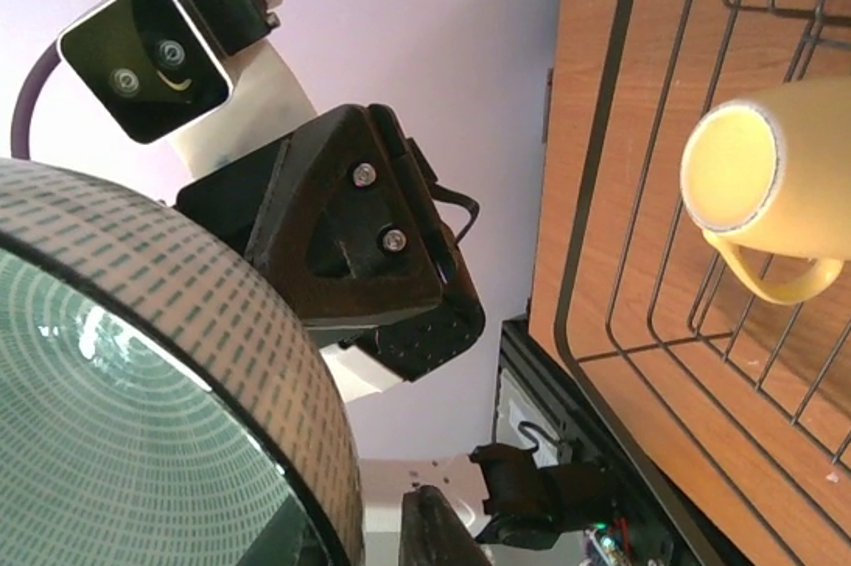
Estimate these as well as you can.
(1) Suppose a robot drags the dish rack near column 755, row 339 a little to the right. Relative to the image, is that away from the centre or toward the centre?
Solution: away from the centre
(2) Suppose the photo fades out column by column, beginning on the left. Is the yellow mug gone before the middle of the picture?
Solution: no
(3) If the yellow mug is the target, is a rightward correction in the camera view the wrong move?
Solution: no
